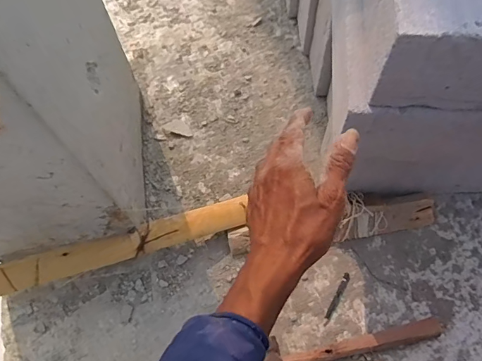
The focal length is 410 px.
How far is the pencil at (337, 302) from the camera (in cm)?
67.0
